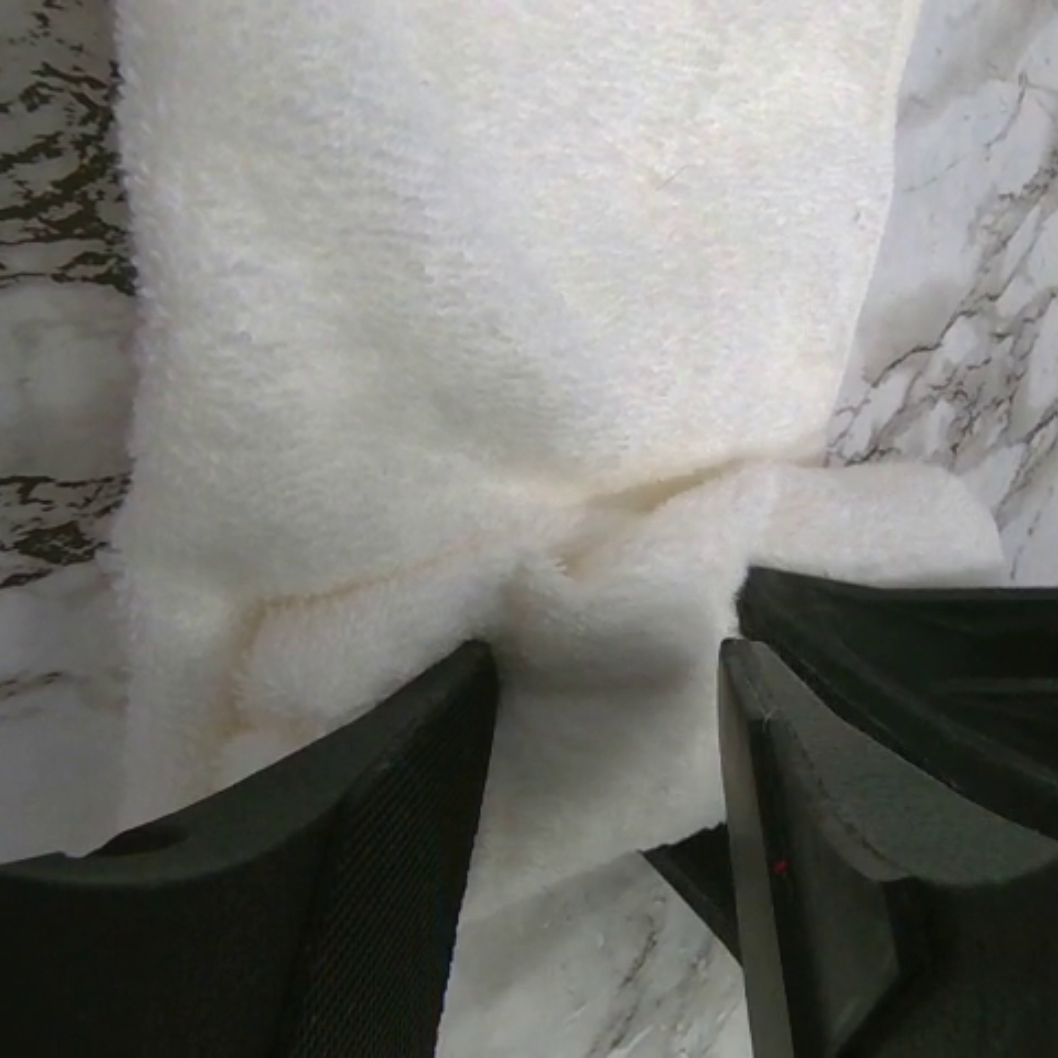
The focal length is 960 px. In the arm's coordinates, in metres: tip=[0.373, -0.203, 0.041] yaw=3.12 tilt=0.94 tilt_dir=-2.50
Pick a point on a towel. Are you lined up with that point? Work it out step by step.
Towel: pixel (512, 214)
Where the gripper would land if it went straight down: (584, 652)
Gap right in the image ≈ -0.001 m
Gap up in the image ≈ 0.066 m
Image right, in the arm's axes = (cos(yaw), sin(yaw)) = (cos(3.12), sin(3.12)) = (-1.000, 0.022)
Image up, in the arm's axes = (-sin(yaw), cos(yaw)) = (-0.022, -1.000)
Move = gap right × image right + gap up × image up = -0.001 × (-1.000, 0.022) + 0.066 × (-0.022, -1.000) = (0.000, -0.066) m
Target = tip + move = (0.373, -0.203) + (0.000, -0.066) = (0.373, -0.269) m
Length of the move = √(0.000² + (-0.066)²) = 0.066 m
Lined up (within 0.02 m)? 0.066 ≥ 0.02, so no
